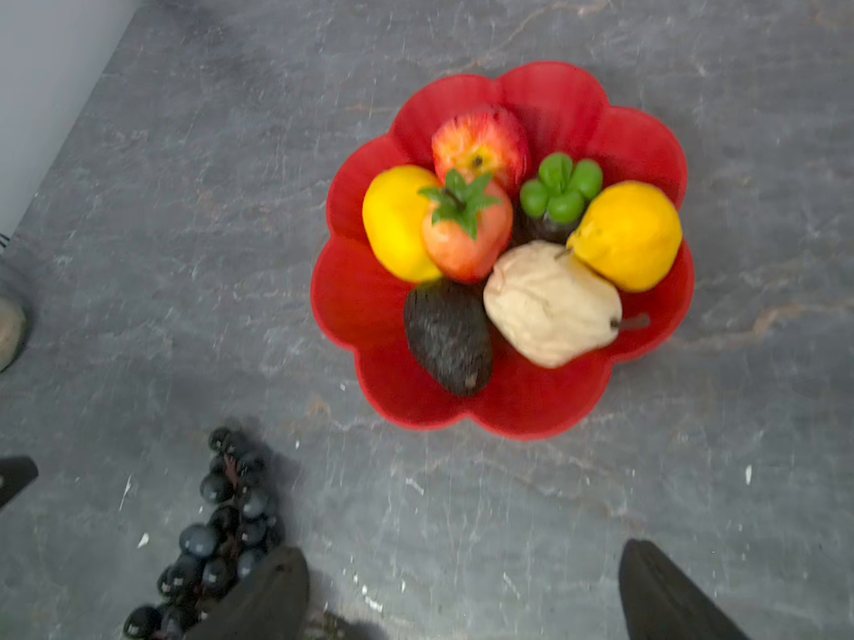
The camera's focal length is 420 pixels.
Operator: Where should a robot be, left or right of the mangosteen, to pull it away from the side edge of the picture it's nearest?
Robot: Left.
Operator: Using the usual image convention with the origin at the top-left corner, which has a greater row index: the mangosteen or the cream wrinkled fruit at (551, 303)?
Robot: The cream wrinkled fruit.
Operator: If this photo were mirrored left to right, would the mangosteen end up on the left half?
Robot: Yes.
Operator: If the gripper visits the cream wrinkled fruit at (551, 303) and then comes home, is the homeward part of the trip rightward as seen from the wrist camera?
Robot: No.
